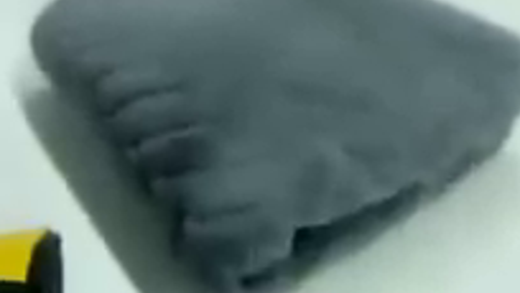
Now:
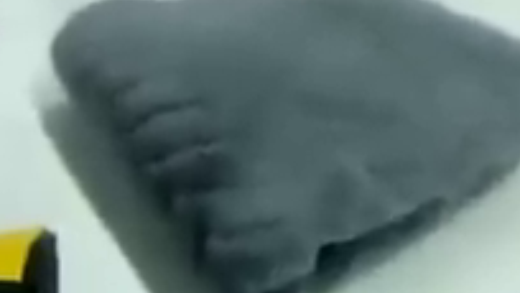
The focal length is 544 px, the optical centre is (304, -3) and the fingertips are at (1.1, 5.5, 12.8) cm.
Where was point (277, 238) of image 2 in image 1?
[251, 221]
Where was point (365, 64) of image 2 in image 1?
[345, 51]
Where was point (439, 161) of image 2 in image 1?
[416, 148]
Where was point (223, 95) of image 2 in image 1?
[203, 80]
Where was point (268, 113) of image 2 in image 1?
[249, 97]
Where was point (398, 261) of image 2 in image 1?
[377, 245]
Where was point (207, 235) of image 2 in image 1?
[184, 218]
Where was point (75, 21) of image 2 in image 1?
[55, 7]
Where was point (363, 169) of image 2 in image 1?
[341, 153]
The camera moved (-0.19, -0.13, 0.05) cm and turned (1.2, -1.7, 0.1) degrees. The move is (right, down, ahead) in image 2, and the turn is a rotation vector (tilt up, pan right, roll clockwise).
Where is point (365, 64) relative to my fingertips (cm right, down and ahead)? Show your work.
Match in image 1: (345, 51)
Lens distortion: small
Corrected for the turn = (345, 51) rotated by (-1.2, 1.7, -0.1) degrees = (361, 63)
Parallax in x = 361 − 365 = -4 px, too small to triangulate
Estimated depth ≈ 21.4 cm
Right of the camera = (x − centre x) × depth / focal length = (365 − 304) × 21.4 / 544 = 2.4 cm
Down from the camera = (y − centre y) × depth / focal length = (64 − (-3)) × 21.4 / 544 = 2.6 cm
From the fingertips = (right, down, depth) − fingertips = (2.4, 2.6, 21.4) − (1.1, 5.5, 12.8) = (1.3, -2.9, 8.6) cm
Between the fingers? no
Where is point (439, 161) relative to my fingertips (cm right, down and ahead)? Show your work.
Match in image 1: (416, 148)
Lens distortion: too large to triangulate
Estimated depth ≈ 17.7 cm
Right of the camera ≈ 4.7 cm
Down from the camera ≈ 5.7 cm
From the fingertips = (right, down, depth) − fingertips = (4.7, 5.7, 17.7) − (1.1, 5.5, 12.8) = (3.6, 0.2, 4.9) cm
Between the fingers? no
